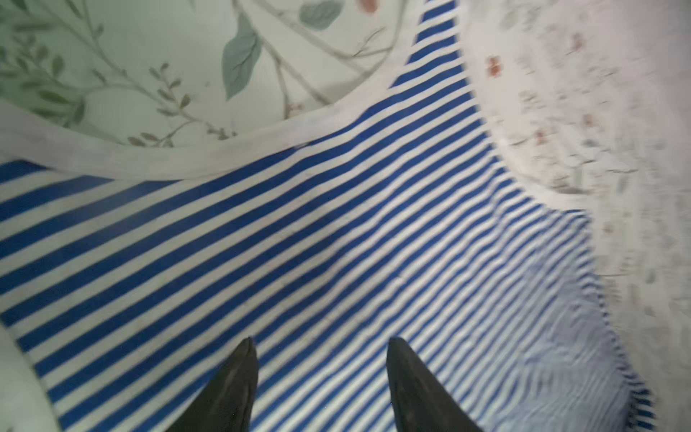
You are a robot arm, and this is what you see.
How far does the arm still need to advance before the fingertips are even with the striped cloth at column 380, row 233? I'd say 5.6 cm.
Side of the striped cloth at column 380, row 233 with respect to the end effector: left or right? It's right for the striped cloth at column 380, row 233.
